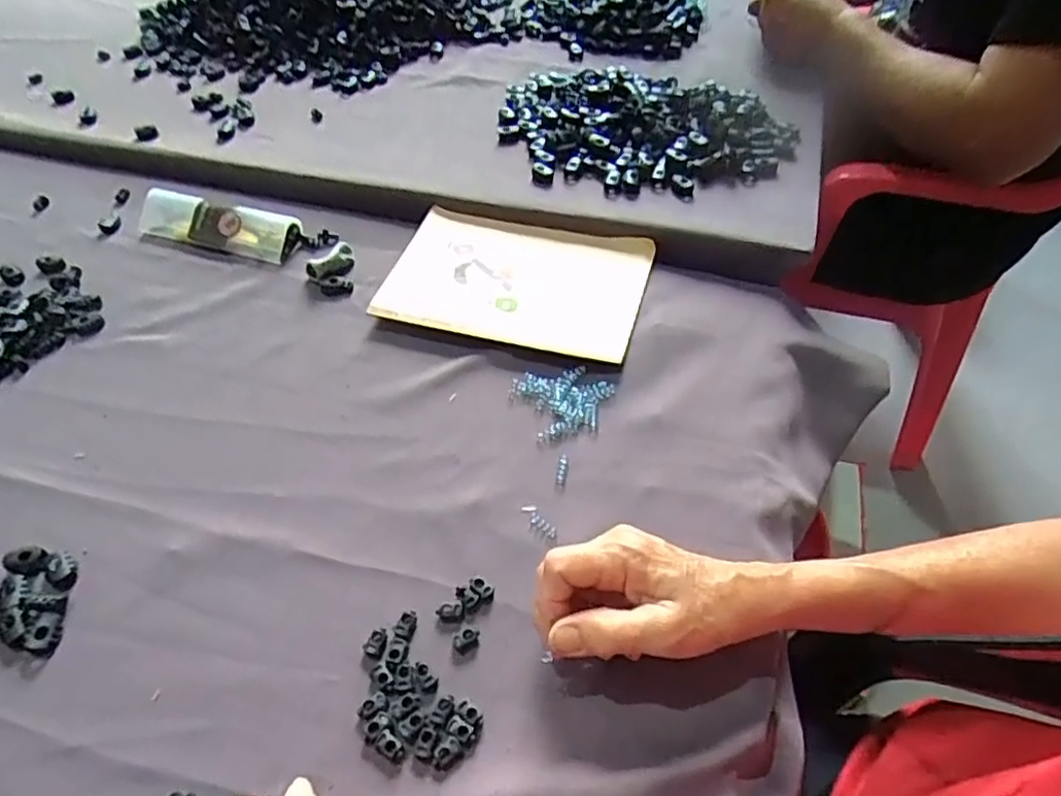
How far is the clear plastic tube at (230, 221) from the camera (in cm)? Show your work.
Endpoints: (142, 207), (300, 243)
True span ≈ 14.8 cm
Span in pixels = √((300 - 142)² + (243 - 207)²) = 162 px
Focal length ≈ 660 px
Distance = focal length × true span / span in pixels = 660 × 14.8 / 162 = 60.3 cm
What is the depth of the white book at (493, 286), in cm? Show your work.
Endpoints: (399, 256), (641, 304)
True span ≈ 20.3 cm
Span in pixels = √((641 - 399)² + (304 - 256)²) = 247 px
Distance = focal length × true span / span in pixels = 660 × 20.3 / 247 = 54.2 cm
